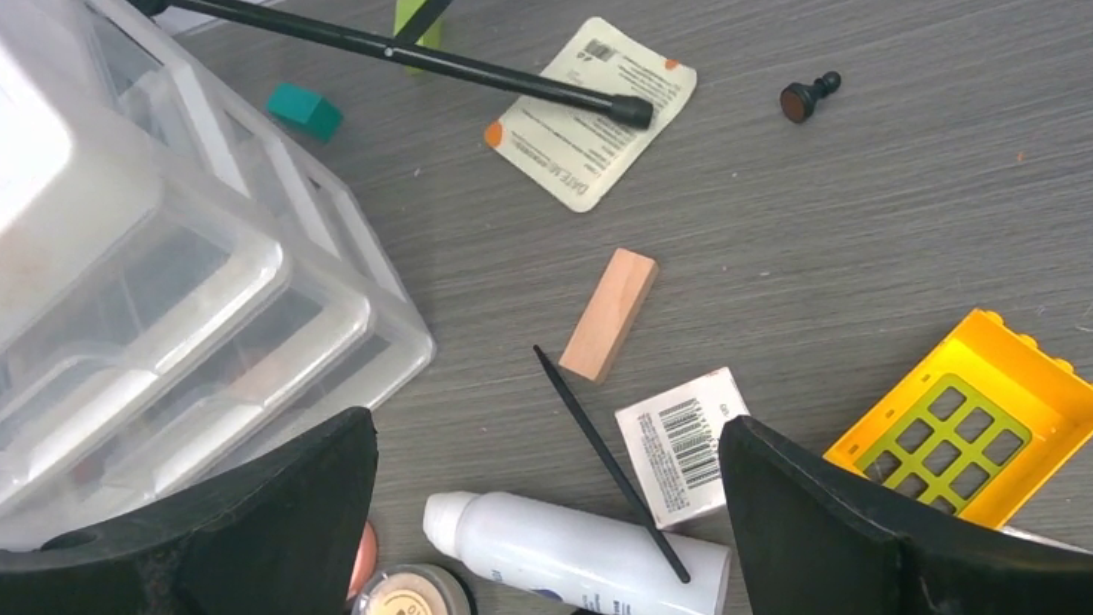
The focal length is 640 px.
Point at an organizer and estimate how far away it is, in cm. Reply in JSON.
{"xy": [992, 412], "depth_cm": 28.8}
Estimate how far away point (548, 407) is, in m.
0.36
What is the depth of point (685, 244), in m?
0.36
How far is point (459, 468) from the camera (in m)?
0.37
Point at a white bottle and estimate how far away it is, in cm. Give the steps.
Pixel: (572, 556)
Endpoints: (423, 522), (724, 598)
Apparent size = sqrt((724 - 423)^2 + (598 - 522)^2) = 310 px
Physical size: about 15.3 cm
Depth = focal length * physical size / apparent size = 640 * 15.3 / 310 = 31.6 cm
